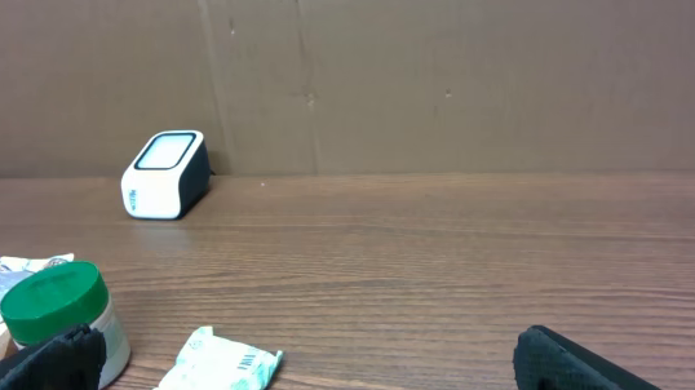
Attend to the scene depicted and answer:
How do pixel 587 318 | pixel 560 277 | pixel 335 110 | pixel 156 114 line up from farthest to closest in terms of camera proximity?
1. pixel 156 114
2. pixel 335 110
3. pixel 560 277
4. pixel 587 318

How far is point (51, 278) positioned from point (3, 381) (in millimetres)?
295

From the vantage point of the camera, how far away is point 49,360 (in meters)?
0.072

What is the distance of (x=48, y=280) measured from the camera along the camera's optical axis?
11.84 inches

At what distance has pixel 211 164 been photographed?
0.685 m

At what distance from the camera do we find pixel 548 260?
1.385 ft

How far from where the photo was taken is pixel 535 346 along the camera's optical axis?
0.090 meters

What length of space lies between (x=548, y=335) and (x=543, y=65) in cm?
53.1

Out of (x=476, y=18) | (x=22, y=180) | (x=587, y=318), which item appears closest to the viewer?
(x=587, y=318)

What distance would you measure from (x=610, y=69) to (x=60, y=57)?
0.803 meters

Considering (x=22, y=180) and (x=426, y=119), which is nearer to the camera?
(x=426, y=119)

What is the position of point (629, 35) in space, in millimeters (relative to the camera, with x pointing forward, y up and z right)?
(511, 188, 331)

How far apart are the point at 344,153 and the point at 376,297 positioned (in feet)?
0.973

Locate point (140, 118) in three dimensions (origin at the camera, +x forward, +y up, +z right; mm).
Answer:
(671, 128, -344)

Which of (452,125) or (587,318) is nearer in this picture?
(587,318)

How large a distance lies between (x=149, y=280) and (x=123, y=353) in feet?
0.395

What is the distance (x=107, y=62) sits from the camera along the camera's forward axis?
2.088 ft

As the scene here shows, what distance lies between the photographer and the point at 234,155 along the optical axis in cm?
67.0

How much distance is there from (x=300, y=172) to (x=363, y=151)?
0.108 meters

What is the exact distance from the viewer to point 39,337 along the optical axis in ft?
0.878

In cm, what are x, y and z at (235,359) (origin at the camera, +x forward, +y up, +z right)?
(30.4, -12.1, -8.3)

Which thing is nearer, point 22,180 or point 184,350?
point 184,350

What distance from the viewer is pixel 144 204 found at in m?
0.546
